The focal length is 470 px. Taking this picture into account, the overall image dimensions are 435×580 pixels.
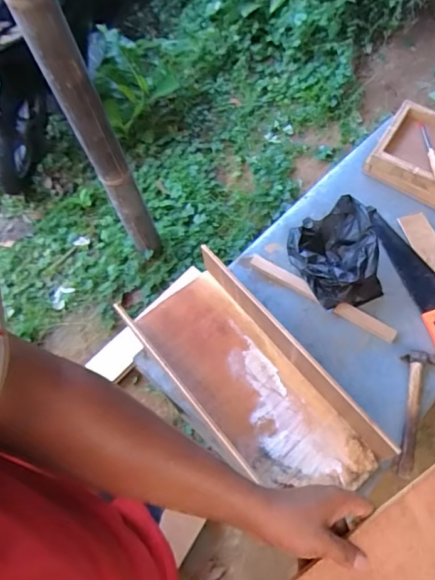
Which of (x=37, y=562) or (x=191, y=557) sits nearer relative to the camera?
(x=37, y=562)

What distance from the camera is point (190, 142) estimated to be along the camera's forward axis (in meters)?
1.963

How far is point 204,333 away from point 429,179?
24.57 inches

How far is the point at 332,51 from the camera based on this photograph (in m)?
2.011

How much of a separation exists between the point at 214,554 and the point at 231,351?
0.753m

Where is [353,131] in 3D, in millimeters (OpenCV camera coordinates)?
(583, -674, 1919)

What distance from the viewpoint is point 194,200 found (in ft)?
5.728

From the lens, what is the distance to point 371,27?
1992 mm

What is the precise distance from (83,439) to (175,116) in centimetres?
183.0

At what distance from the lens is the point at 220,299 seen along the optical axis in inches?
39.36

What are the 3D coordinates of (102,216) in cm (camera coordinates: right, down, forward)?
(-40.4, -26.9, 179.1)

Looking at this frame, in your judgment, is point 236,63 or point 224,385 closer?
point 224,385

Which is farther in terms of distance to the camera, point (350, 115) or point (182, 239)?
point (350, 115)

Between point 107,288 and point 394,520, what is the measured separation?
1.312 metres

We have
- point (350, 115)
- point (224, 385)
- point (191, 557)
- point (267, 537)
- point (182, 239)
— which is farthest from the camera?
point (350, 115)

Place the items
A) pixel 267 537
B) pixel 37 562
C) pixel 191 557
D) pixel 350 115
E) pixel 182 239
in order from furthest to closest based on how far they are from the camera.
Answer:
pixel 350 115 > pixel 182 239 > pixel 191 557 > pixel 267 537 > pixel 37 562

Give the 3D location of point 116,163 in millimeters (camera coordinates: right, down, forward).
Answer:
(-246, -320, 1239)

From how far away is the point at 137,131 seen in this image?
1969mm

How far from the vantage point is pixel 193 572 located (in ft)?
4.464

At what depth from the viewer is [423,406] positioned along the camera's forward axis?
87.2cm

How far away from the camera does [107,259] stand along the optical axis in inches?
66.88

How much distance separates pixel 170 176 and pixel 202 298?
99.0 cm

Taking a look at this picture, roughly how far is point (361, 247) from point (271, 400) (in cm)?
35.7
